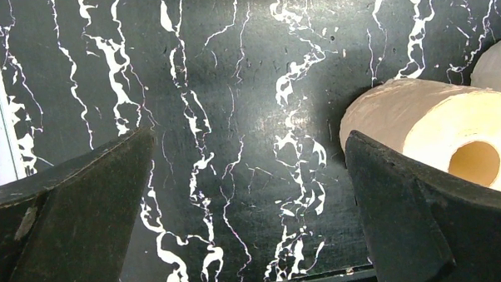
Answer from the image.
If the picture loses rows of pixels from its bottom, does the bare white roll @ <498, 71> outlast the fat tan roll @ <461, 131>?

yes

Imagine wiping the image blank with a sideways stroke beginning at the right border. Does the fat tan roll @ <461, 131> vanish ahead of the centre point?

yes

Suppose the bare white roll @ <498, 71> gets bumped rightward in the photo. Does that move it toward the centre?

no

